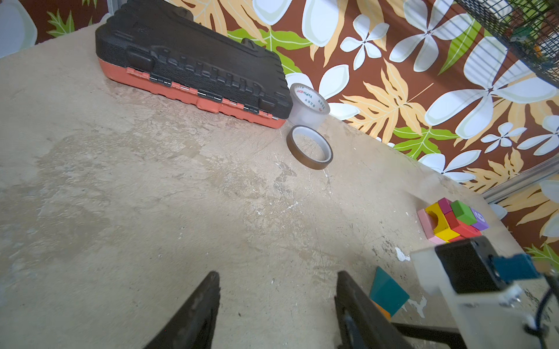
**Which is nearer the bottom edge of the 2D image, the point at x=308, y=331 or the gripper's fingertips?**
the point at x=308, y=331

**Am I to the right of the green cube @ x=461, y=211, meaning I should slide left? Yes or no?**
no

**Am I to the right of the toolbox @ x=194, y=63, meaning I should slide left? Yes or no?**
yes

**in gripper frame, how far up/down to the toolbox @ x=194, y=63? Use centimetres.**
9.2 up

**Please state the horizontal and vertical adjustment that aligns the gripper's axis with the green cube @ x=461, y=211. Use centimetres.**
31.9 right, 12.1 down

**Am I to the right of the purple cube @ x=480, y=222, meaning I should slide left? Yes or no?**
no

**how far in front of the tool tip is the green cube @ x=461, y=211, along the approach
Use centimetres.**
20.8

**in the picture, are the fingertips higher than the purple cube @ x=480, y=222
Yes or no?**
no

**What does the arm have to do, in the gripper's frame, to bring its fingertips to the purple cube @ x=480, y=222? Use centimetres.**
35.5 right, 13.7 down, 20.2 forward

